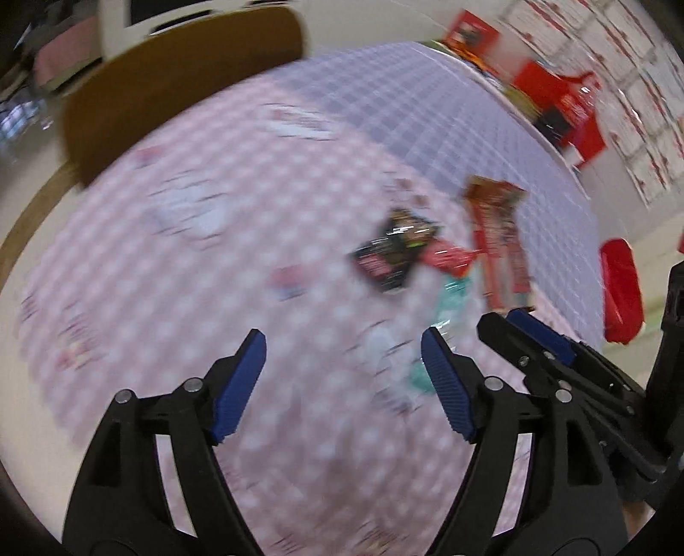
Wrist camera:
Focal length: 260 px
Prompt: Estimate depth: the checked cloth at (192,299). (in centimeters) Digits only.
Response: 17.0

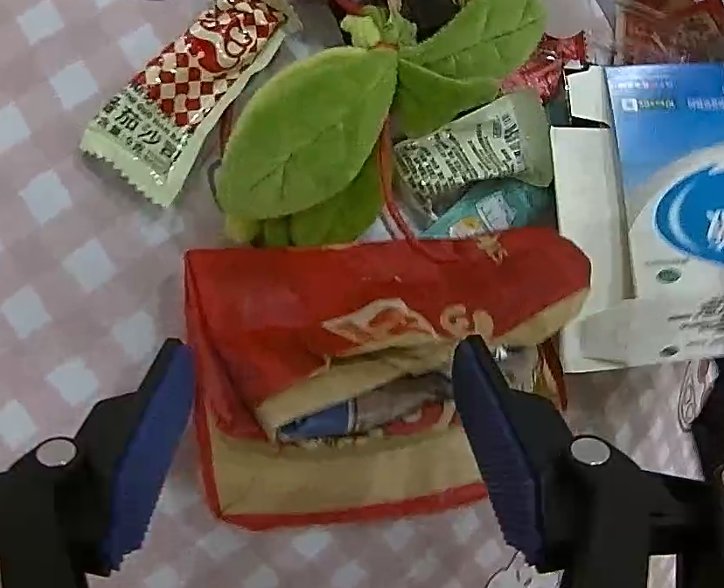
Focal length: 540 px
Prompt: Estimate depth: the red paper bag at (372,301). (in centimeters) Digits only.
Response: 14.6

